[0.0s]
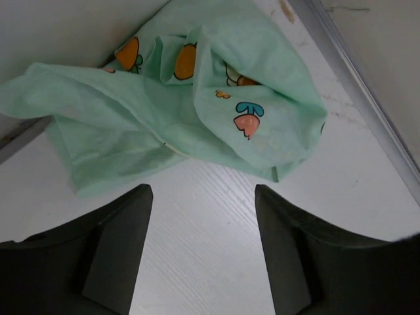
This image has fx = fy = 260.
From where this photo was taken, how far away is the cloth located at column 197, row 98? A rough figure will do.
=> approximately 21cm
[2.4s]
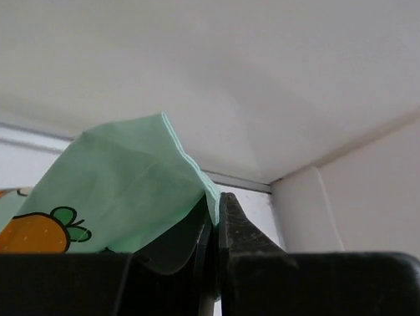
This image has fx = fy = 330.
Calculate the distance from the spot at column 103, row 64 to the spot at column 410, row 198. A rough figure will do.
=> approximately 73cm
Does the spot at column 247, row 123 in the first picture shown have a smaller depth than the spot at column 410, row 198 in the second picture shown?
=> yes
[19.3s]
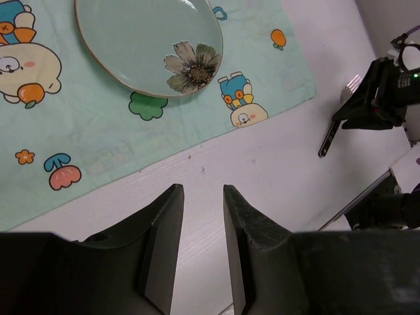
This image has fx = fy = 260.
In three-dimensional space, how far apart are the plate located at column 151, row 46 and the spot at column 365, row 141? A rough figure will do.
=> approximately 47cm
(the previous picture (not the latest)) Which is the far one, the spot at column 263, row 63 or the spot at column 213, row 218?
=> the spot at column 263, row 63
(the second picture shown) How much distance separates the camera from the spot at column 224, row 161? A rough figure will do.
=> approximately 78cm
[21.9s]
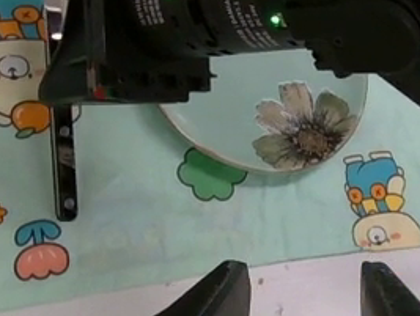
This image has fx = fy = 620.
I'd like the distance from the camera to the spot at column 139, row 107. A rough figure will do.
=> approximately 47cm
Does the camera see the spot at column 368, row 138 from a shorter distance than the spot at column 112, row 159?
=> no
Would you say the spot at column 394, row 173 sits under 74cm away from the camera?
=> yes
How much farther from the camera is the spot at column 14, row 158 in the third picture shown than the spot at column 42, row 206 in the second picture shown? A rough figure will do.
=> 8cm
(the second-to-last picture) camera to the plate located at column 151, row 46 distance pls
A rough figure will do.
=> approximately 35cm
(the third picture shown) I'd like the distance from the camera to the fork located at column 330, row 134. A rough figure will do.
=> approximately 49cm
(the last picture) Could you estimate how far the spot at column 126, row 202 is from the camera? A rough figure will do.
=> approximately 44cm
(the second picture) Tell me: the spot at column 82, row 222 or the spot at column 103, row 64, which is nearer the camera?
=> the spot at column 82, row 222
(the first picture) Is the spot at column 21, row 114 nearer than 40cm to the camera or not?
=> yes
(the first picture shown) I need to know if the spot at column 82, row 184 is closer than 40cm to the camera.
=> yes
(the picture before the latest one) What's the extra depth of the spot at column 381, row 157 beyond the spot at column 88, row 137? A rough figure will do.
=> approximately 27cm
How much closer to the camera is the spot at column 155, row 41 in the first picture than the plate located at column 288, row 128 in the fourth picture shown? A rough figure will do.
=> 28cm
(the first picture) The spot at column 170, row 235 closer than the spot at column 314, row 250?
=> no
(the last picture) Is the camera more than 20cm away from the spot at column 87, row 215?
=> yes
